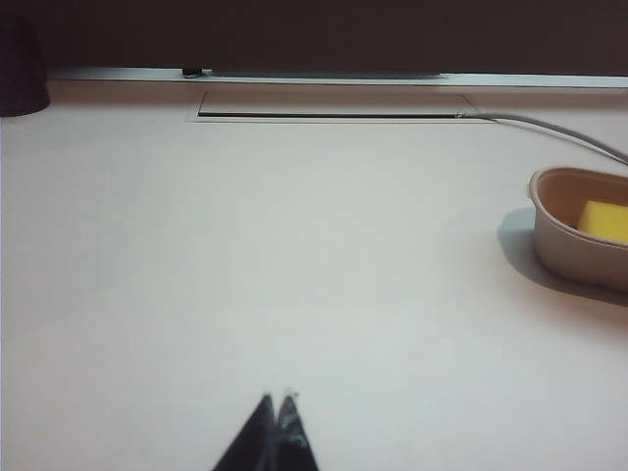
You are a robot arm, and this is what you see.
Where does the cleaning sponge at 602,220 sit laterally compared with the fingertips?
21.3 centimetres right.
Where does the paper lunch box at 580,250 sit laterally compared with the fingertips?
18.0 centimetres right.
What's the along-axis gap between the gripper tips and the paper lunch box at 580,250?
19.5 centimetres.
